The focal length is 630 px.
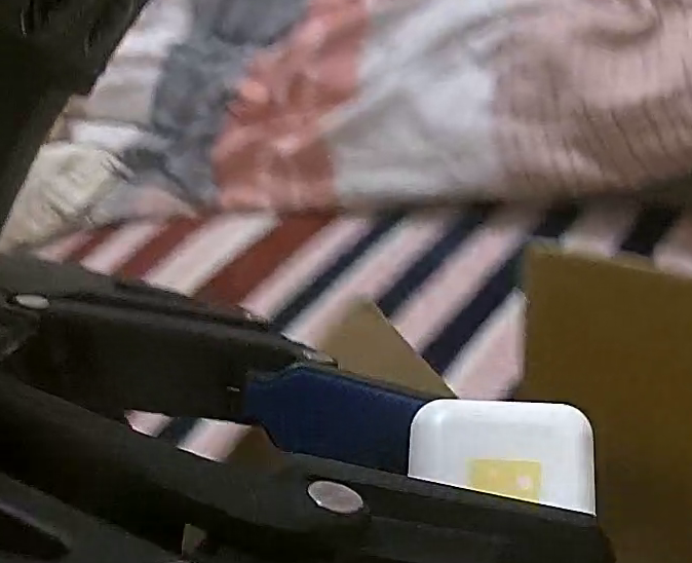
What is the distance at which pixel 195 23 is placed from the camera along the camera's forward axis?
76.3cm

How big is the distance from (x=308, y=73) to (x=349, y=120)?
3.11 inches

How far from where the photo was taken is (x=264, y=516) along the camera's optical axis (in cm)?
6.3

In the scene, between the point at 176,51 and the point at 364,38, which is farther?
the point at 176,51

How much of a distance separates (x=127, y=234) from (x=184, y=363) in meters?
0.62

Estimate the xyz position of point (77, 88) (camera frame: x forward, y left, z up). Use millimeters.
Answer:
(106, 50, 38)

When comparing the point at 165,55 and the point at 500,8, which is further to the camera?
the point at 165,55

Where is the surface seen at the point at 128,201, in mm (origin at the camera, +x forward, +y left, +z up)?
(726, 259, 105)

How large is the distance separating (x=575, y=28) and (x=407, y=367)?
366 millimetres

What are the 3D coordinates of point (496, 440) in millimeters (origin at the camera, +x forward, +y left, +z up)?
(107, -26, -28)

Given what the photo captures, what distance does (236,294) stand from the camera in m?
0.53

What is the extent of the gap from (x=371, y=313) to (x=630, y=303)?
0.07 metres

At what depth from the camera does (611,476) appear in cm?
17.7

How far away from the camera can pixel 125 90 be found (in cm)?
77.5

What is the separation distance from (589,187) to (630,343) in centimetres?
31.4

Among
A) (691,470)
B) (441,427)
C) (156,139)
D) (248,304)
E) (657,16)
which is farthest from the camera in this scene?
(156,139)

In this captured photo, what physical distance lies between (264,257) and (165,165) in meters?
0.23

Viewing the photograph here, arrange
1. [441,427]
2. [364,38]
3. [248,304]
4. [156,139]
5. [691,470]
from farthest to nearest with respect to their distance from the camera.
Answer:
[156,139]
[364,38]
[248,304]
[691,470]
[441,427]

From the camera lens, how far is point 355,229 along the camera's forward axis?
0.56m

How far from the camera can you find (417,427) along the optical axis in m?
0.11

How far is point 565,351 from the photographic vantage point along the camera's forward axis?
0.576ft

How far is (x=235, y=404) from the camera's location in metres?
0.13

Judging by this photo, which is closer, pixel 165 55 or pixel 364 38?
pixel 364 38
